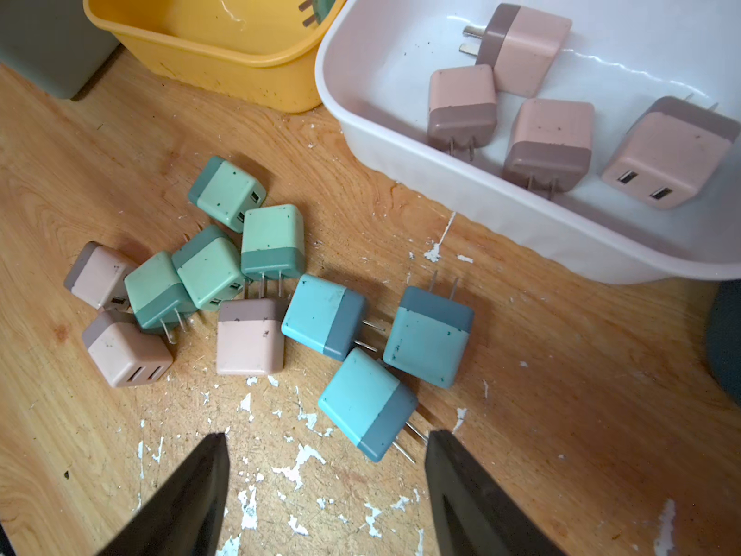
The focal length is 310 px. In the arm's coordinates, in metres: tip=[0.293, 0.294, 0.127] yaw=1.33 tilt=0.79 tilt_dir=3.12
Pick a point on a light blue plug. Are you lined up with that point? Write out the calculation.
Light blue plug: at (365, 401)
Going straight down, the gripper lands at: (361, 415)
Gap right in the image ≈ 0.002 m
Gap up in the image ≈ 0.007 m
Image right, in the arm's axes = (cos(yaw), sin(yaw)) = (cos(1.33), sin(1.33)) = (0.238, 0.971)
Image up, in the arm's axes = (-sin(yaw), cos(yaw)) = (-0.971, 0.238)
Move = gap right × image right + gap up × image up = 0.002 × (0.238, 0.971) + 0.007 × (-0.971, 0.238) = (-0.006, 0.004) m
Goal = tip + move = (0.293, 0.294) + (-0.006, 0.004) = (0.287, 0.298) m
Distance to move = √((-0.006)² + 0.004²) = 0.007 m
Lined up (within 0.02 m)? 0.007 < 0.02, so yes
